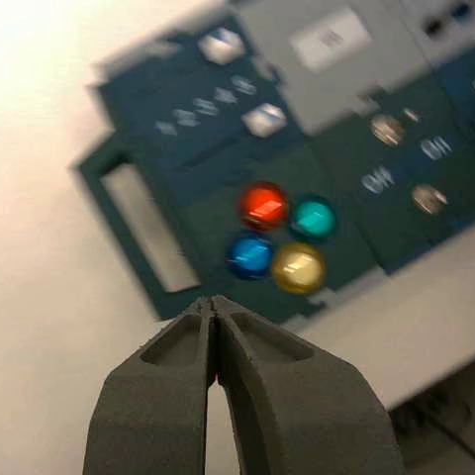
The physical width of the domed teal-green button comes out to 27mm.
